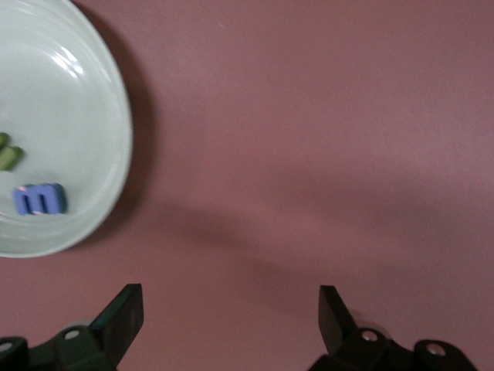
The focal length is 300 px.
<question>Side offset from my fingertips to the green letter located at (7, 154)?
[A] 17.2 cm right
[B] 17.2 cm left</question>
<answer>[B]</answer>
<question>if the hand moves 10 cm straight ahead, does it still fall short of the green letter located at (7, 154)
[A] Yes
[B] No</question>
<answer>[B]</answer>
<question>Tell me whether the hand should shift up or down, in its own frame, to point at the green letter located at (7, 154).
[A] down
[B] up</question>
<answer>[B]</answer>
